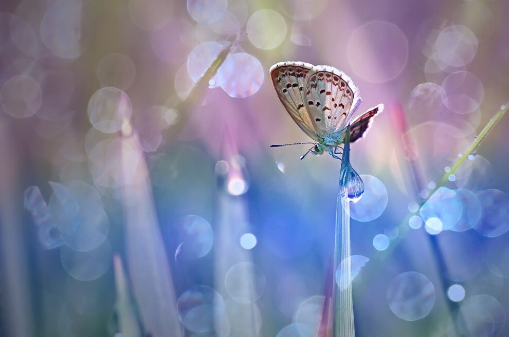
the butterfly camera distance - 2.3 in
